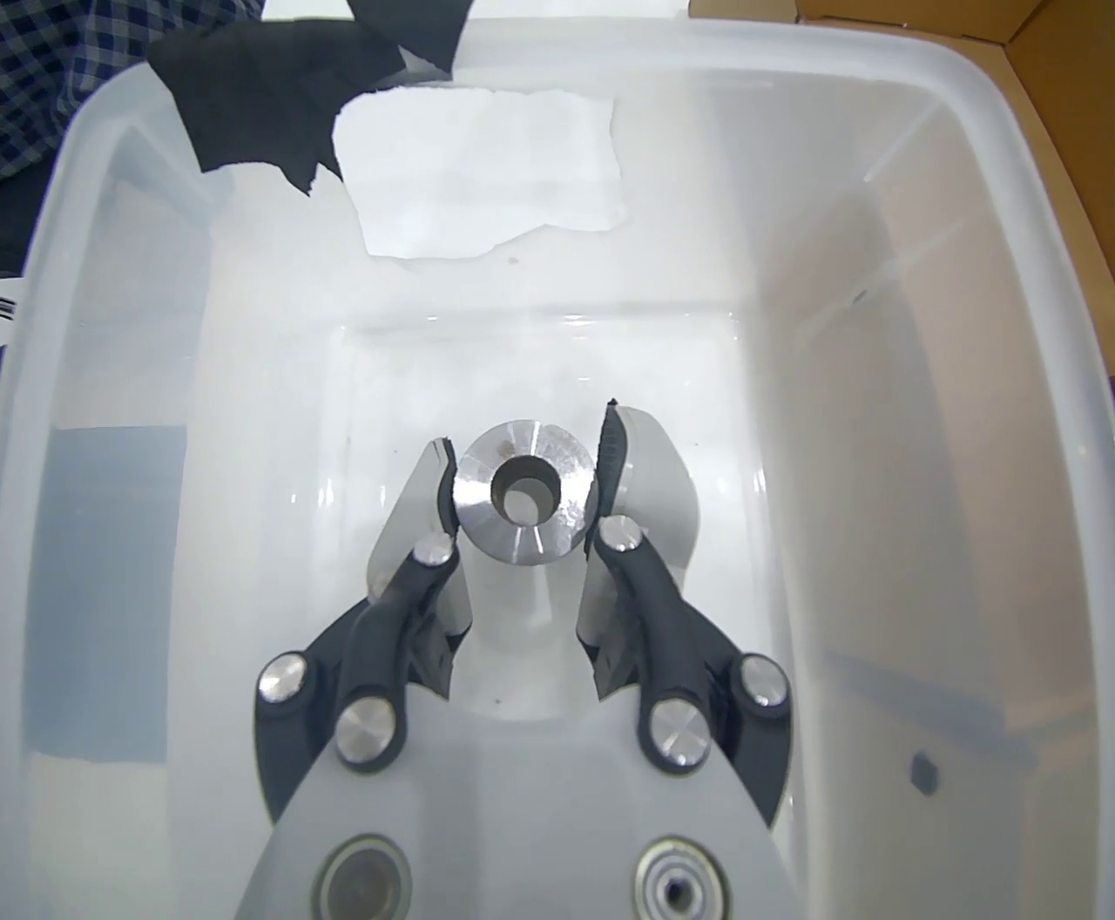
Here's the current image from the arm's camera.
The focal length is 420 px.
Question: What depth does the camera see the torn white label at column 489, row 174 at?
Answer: About 10.6 cm from the camera.

